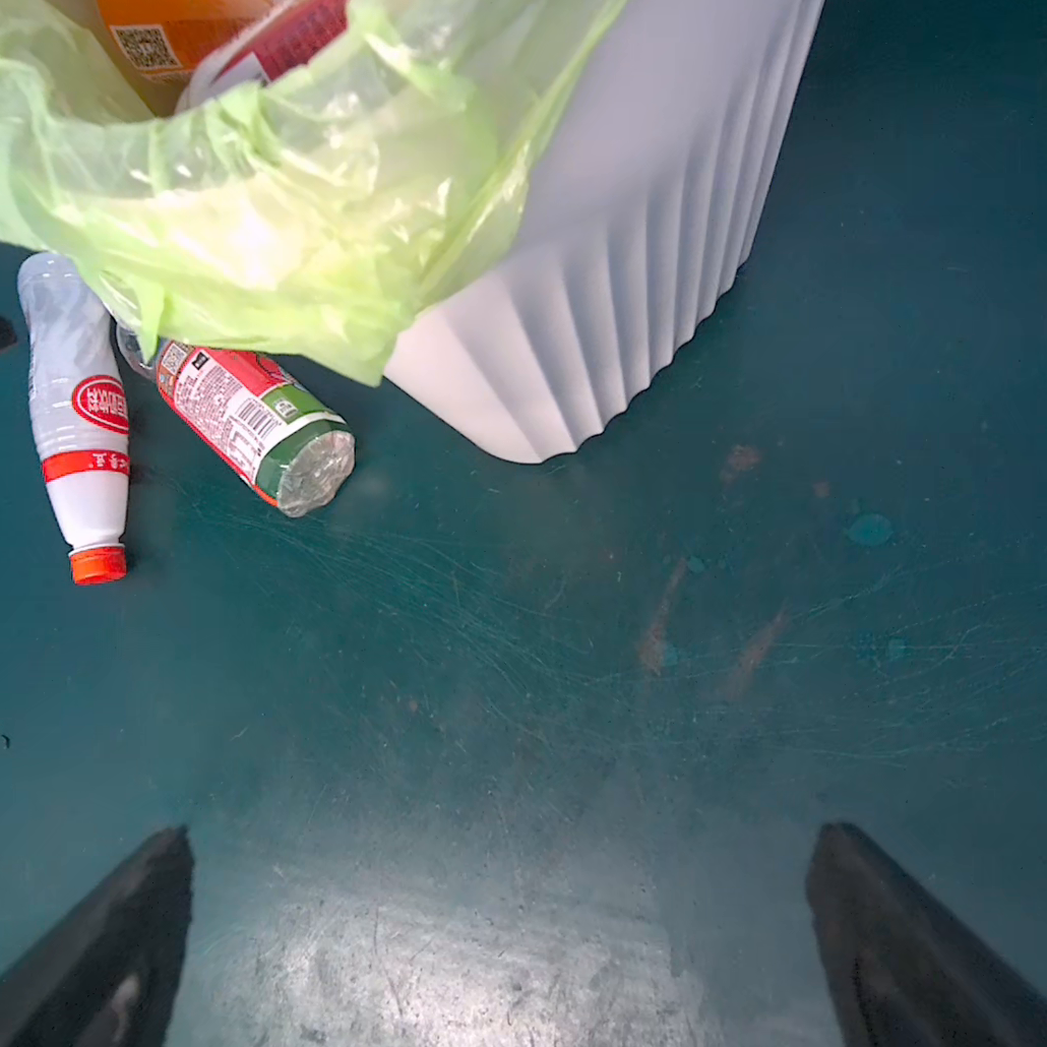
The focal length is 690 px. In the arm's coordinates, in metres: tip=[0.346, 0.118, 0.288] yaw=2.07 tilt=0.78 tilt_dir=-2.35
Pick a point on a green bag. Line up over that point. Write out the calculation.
Green bag: at (276, 220)
Going straight down, the gripper lands at: (630, 723)
Gap right in the picture: about -0.026 m
Gap up in the picture: about 0.085 m
Picture right, in the arm's axes = (cos(yaw), sin(yaw)) = (cos(2.07), sin(2.07)) = (-0.479, 0.878)
Picture up, in the arm's axes = (-sin(yaw), cos(yaw)) = (-0.878, -0.479)
Move = gap right * picture right + gap up * picture up = -0.026 * (-0.479, 0.878) + 0.085 * (-0.878, -0.479) = (-0.062, -0.064) m
Goal = tip + move = (0.346, 0.118) + (-0.062, -0.064) = (0.284, 0.054) m
Length of the move = sqrt((-0.062)^2 + (-0.064)^2) = 0.089 m
Lined up already (within 0.02 m)? 0.089 >= 0.02, so no
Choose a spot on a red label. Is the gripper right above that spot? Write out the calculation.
Red label: at (101, 397)
Going straight down, the gripper lands at: (630, 723)
Gap right in the picture: about -0.322 m
Gap up in the picture: about 0.184 m
Picture right, in the arm's axes = (cos(yaw), sin(yaw)) = (cos(2.07), sin(2.07)) = (-0.479, 0.878)
Picture up, in the arm's axes = (-sin(yaw), cos(yaw)) = (-0.878, -0.479)
Move = gap right * picture right + gap up * picture up = -0.322 * (-0.479, 0.878) + 0.184 * (-0.878, -0.479) = (-0.007, -0.371) m
Goal = tip + move = (0.346, 0.118) + (-0.007, -0.371) = (0.339, -0.253) m
Length of the move = sqrt((-0.007)^2 + (-0.371)^2) = 0.371 m
Lined up (within 0.02 m)? 0.371 >= 0.02, so no
